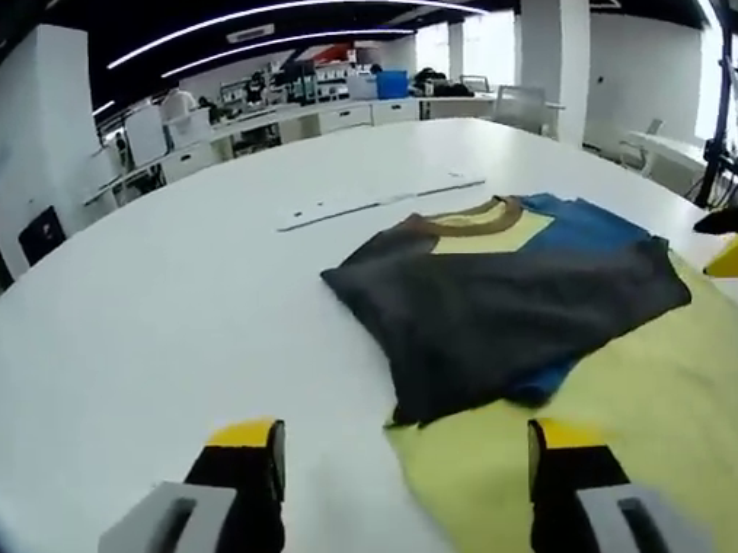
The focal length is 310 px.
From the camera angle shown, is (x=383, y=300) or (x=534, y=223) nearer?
(x=383, y=300)

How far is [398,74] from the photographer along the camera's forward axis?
6.851 ft

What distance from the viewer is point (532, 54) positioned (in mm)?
2908

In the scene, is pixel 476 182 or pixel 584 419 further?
pixel 476 182

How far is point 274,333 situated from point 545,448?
191 millimetres

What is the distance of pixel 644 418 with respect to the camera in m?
0.11

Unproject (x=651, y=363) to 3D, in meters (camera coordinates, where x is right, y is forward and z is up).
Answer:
(0.192, 0.138, -0.057)

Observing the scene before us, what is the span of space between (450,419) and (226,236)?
1.133 feet

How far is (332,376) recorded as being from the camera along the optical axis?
0.18 metres

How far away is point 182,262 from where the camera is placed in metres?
0.34

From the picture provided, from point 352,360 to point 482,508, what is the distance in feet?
0.39

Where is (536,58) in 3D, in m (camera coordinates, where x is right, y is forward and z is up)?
(2.107, 2.891, 2.990)

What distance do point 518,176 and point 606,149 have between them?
15.053 feet

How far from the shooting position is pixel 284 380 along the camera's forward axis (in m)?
0.18

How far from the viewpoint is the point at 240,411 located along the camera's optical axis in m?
0.17

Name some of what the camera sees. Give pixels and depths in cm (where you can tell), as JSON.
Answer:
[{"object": "round white table", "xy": [141, 316], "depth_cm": 26.1}, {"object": "shirt", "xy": [505, 294], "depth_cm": 20.8}, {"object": "long white strip", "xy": [382, 201], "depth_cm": 37.6}, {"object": "pale yellow template", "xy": [606, 434]}]

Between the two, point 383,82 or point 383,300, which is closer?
point 383,300

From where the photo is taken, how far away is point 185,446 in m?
0.15
